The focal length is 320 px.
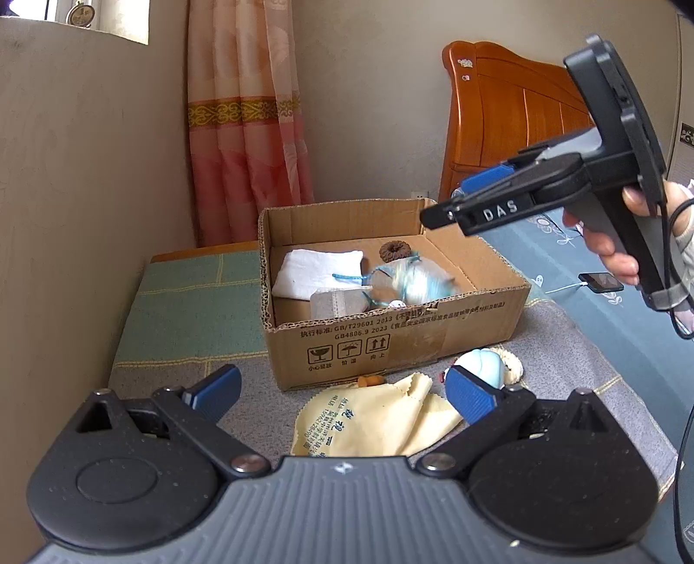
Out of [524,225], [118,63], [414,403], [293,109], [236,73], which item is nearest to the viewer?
[414,403]

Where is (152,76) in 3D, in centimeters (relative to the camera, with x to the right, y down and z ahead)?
(-34.9, -39.5, 41.6)

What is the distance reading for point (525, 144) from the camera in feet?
3.783

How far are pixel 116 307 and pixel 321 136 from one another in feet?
3.463

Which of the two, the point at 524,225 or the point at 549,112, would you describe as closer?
the point at 524,225

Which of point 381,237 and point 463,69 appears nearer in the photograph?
point 381,237

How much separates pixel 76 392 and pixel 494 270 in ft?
1.509

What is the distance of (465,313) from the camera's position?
0.278 meters

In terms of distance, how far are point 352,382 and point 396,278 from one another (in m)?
0.145

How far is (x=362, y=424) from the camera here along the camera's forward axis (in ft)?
0.811

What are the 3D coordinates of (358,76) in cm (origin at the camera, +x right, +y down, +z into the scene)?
(6.0, -83.3, 105.3)

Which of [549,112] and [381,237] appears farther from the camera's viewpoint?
[549,112]

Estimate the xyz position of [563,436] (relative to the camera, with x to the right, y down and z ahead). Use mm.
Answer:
(54, 35, 59)

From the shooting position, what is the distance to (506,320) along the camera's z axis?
305mm

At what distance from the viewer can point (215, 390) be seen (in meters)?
0.106

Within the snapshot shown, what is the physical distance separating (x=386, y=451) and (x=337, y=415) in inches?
1.97

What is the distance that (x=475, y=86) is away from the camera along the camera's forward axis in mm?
1026

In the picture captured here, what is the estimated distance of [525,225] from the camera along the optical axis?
92.7 cm

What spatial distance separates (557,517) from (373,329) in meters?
0.221

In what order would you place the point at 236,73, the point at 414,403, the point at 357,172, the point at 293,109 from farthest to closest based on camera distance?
the point at 357,172 → the point at 293,109 → the point at 236,73 → the point at 414,403

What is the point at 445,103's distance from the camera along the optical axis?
1.173 metres

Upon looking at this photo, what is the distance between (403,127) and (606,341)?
109.3 cm

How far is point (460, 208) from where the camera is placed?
17.2 centimetres
